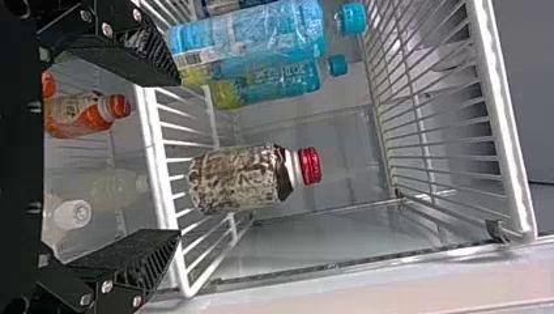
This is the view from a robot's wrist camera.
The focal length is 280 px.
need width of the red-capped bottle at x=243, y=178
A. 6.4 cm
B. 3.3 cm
A. 6.4 cm

